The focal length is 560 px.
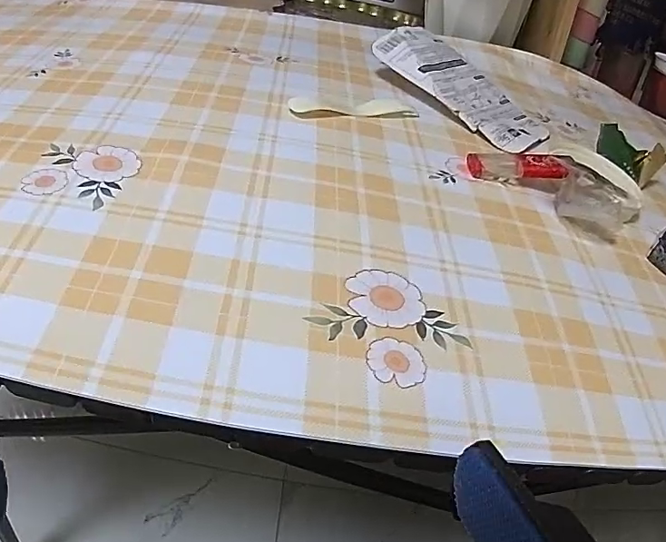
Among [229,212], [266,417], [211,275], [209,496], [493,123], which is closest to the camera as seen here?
[266,417]

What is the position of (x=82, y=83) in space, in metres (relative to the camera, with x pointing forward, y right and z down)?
(0.378, -0.186, -0.146)

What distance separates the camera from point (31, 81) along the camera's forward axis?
0.369 metres

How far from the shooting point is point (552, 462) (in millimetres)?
209

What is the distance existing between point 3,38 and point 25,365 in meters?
0.414

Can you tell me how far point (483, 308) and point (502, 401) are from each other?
2.27 inches

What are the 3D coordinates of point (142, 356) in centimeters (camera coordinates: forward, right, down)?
(20.2, -7.2, 3.3)

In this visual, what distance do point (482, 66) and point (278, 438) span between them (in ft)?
1.826

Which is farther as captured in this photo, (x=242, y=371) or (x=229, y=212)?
(x=229, y=212)

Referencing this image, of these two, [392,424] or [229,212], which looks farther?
[229,212]

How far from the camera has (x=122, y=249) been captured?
24.6 cm

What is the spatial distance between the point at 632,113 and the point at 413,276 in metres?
0.563

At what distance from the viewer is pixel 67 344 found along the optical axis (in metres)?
0.197

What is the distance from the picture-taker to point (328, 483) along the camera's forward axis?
71.9 centimetres

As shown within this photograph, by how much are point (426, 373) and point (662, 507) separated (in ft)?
2.825

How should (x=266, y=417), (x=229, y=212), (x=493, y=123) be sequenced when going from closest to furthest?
(x=266, y=417), (x=229, y=212), (x=493, y=123)

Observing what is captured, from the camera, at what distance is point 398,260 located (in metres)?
0.287

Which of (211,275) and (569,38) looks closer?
(211,275)

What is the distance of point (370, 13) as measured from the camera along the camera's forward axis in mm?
828

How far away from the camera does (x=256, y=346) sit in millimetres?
221

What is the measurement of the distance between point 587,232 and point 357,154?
0.170 m

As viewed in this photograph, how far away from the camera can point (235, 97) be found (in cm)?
40.0

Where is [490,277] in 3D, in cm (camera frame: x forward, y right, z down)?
(29.4, 8.5, 0.3)
